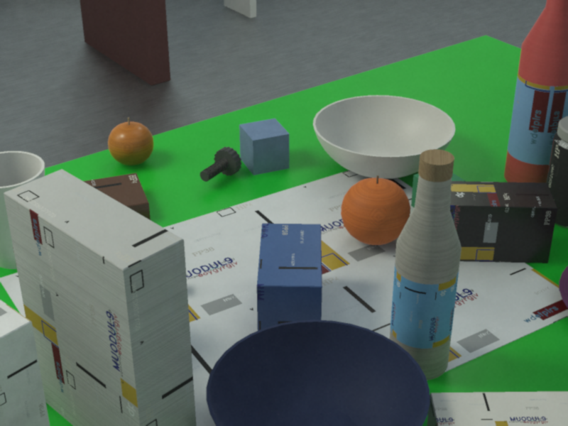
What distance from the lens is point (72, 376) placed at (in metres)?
0.823

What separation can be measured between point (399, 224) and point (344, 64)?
239.4 centimetres

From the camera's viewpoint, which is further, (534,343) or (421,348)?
(534,343)

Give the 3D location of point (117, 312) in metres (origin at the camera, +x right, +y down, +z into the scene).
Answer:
(-0.127, 0.076, 0.715)

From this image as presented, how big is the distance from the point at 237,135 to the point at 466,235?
0.435 meters

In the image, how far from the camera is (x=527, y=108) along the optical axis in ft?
3.905

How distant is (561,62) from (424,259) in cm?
43.0

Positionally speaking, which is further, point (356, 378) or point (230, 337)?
point (230, 337)

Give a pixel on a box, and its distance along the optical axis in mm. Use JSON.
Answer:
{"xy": [503, 221], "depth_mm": 1066}

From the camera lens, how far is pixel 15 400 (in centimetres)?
74.6

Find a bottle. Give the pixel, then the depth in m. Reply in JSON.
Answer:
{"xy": [427, 269], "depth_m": 0.851}

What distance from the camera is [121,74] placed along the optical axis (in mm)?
3342

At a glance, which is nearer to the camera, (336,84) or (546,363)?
(546,363)

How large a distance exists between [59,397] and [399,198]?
0.451 m

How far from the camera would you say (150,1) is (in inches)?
122.25

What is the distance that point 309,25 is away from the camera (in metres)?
3.766

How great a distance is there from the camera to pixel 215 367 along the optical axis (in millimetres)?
842

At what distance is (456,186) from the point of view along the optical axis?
1096 mm

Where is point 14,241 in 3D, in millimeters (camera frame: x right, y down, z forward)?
(-230, 24, 802)
